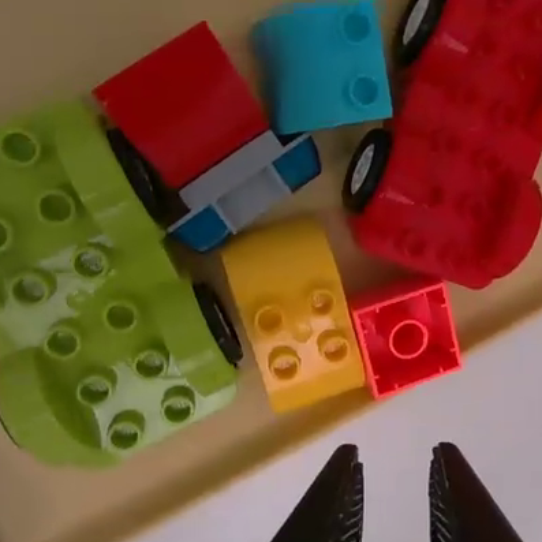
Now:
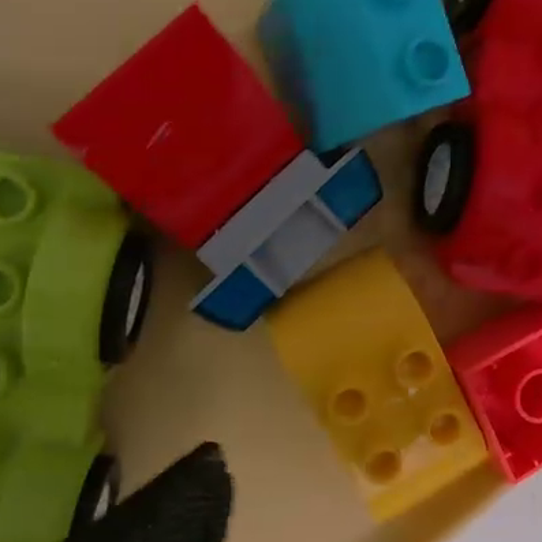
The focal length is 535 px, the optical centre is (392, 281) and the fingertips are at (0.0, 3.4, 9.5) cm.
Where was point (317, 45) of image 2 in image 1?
[289, 62]
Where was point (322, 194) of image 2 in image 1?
[276, 164]
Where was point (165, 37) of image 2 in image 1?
[184, 42]
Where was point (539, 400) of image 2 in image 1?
[406, 342]
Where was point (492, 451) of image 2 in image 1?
[366, 373]
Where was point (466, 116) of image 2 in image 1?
[391, 129]
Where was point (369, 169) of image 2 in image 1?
[313, 152]
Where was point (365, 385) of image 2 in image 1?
[283, 310]
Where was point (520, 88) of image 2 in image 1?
[430, 118]
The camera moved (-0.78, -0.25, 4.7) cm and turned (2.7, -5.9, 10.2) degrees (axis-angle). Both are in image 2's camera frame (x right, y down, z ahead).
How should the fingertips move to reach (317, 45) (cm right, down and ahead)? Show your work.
Same point in image 1: (289, 62)
Lens distortion: small
With the camera's turn undone = (289, 62) rotated by (-2.7, 5.9, -10.2) degrees = (313, 110)
Shift in y = 110 − 45 = 65 px
Pixels from centre = 110 − 281 = -171 px
Depth = (focal length × move down − pixels from centre × move ahead) / shift = (535 × (-0.25) − (-171) × 4.7) / 65 = (-133.75 − (-803.7)) / 65 = 669.95 / 65 = 10.3 cm
Right of the camera = (x − centre x) × depth / focal length = (317 − 392) × 10.3 / 535 = -1.4 cm
Down from the camera = (y − centre y) × depth / focal length = (45 − 281) × 10.3 / 535 = -4.5 cm
From the fingertips = (right, down, depth) − fingertips = (-1.4, -4.5, 10.3) − (0.0, 3.4, 9.5) = (-1.4, -7.9, 0.8) cm
If I closed now, would that point be between the fingertips? no
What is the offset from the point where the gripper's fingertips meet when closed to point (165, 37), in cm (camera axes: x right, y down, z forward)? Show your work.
Same point in image 1: (184, 42)
Lens distortion: small
With the camera's turn undone = (184, 42) rotated by (-2.7, 5.9, -10.2) degrees = (214, 113)
Shift in y = 113 − 37 = 76 px
Pixels from centre = 113 − 281 = -168 px
Depth = (focal length × move down − pixels from centre × move ahead) / shift = (535 × (-0.25) − (-168) × 4.7) / 76 = (-133.75 − (-789.6)) / 76 = 655.85 / 76 = 8.6 cm
Right of the camera = (x − centre x) × depth / focal length = (165 − 392) × 8.6 / 535 = -3.6 cm
Down from the camera = (y − centre y) × depth / focal length = (37 − 281) × 8.6 / 535 = -3.9 cm
From the fingertips = (right, down, depth) − fingertips = (-3.6, -3.9, 8.6) − (0.0, 3.4, 9.5) = (-3.6, -7.3, -0.9) cm
If I closed now, would that point be between the fingertips? no
